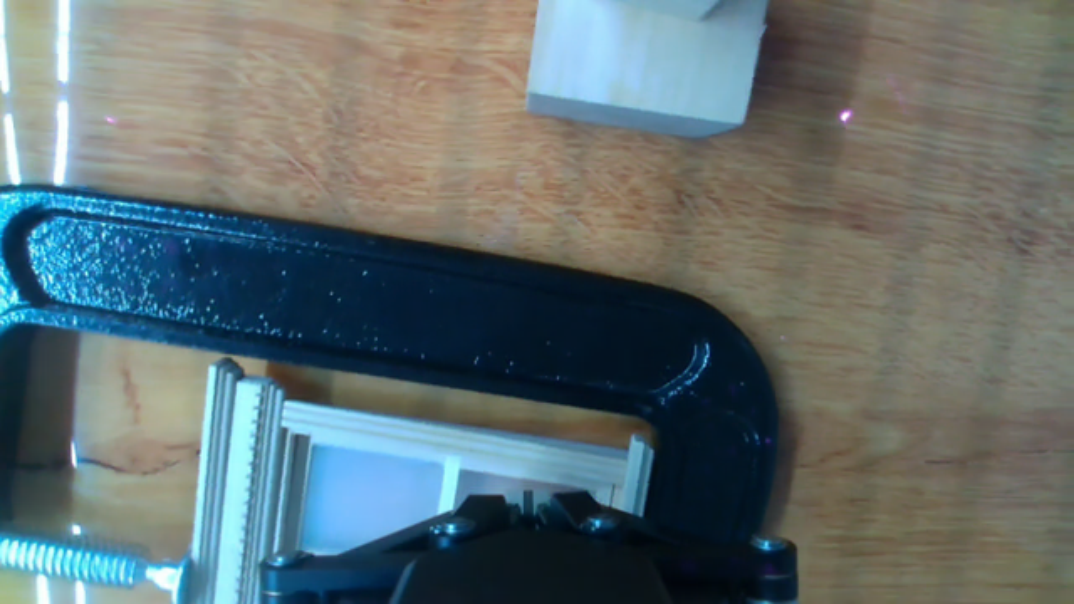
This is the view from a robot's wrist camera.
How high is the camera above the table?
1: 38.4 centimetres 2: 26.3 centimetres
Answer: 2
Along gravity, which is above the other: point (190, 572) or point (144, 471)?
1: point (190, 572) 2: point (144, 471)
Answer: 1
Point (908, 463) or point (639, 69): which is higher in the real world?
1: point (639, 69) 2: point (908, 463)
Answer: 1
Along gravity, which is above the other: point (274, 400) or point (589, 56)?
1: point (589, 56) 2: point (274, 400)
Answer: 1
